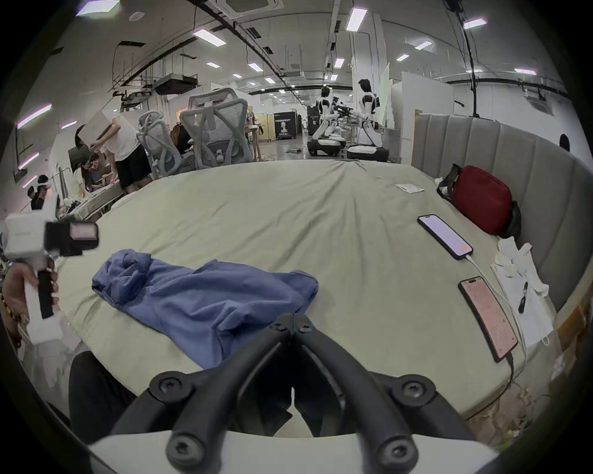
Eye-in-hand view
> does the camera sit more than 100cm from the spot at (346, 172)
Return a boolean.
False
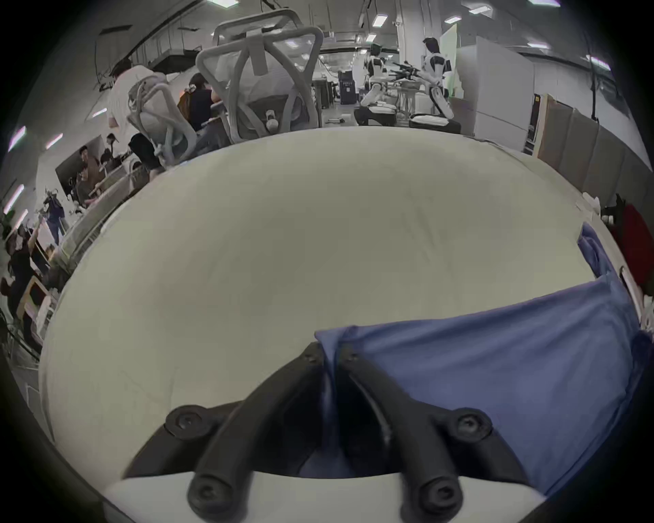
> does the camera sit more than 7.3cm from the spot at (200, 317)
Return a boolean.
True
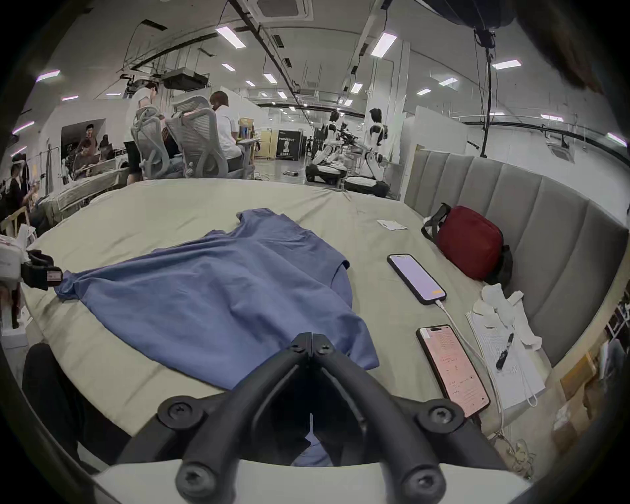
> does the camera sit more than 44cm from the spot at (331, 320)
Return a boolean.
False
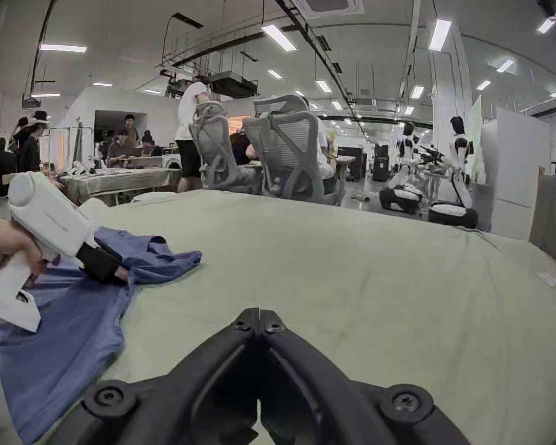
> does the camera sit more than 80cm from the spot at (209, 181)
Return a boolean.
True
